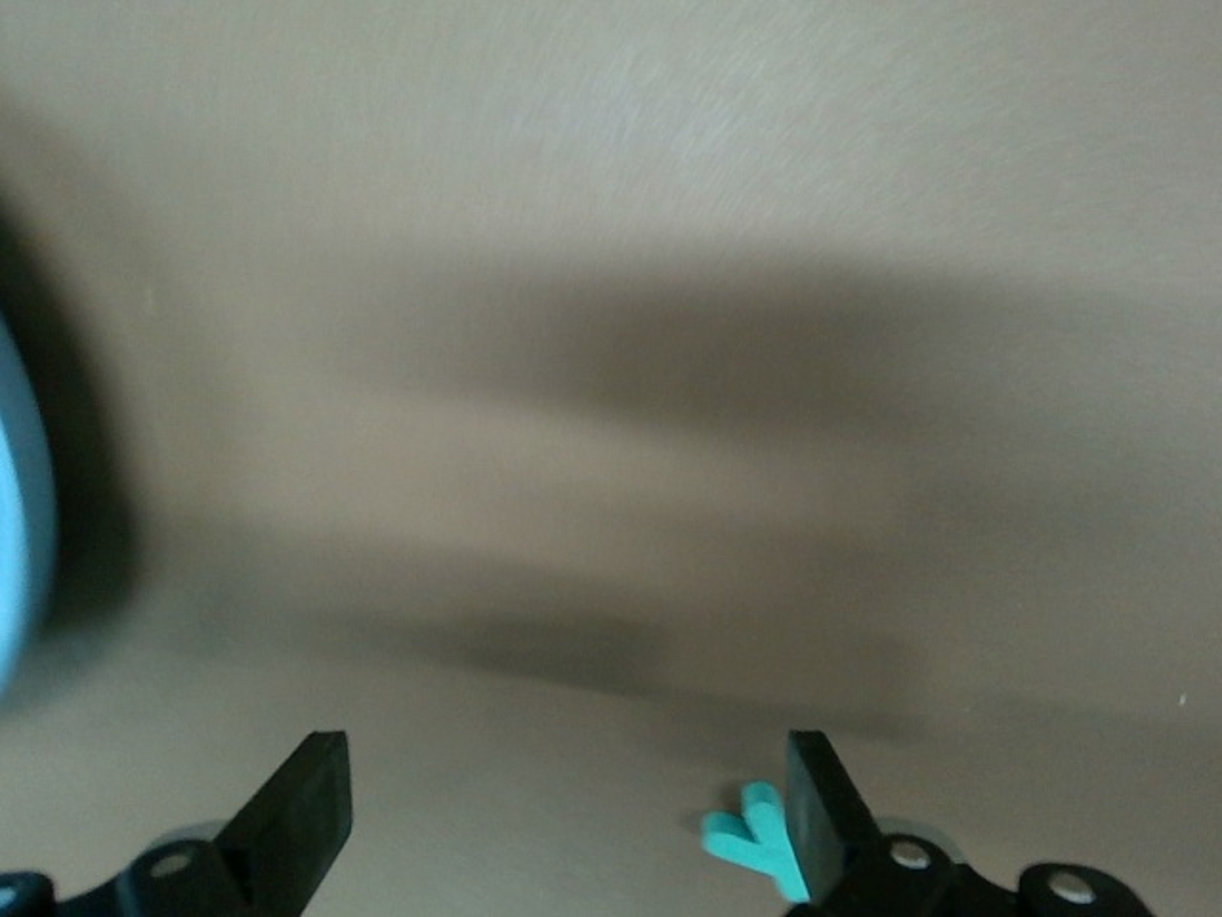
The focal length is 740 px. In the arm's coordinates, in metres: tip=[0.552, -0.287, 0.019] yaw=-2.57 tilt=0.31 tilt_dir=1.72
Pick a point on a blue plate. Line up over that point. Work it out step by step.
Blue plate: at (27, 488)
Spot straight below the gripper: (588, 679)
Offset right in the image ≈ -0.116 m
Offset up in the image ≈ 0.059 m
Image right, in the arm's axes = (cos(yaw), sin(yaw)) = (cos(-2.57), sin(-2.57)) = (-0.841, -0.541)
Image up, in the arm's axes = (-sin(yaw), cos(yaw)) = (0.541, -0.841)
Move = offset right × image right + offset up × image up = -0.116 × (-0.841, -0.541) + 0.059 × (0.541, -0.841) = (0.129, 0.013) m
Target = tip + move = (0.552, -0.287) + (0.129, 0.013) = (0.681, -0.274) m
Distance to move = √(0.129² + 0.013²) = 0.130 m
Lined up before the move (within 0.02 m)? 0.130 ≥ 0.02, so no
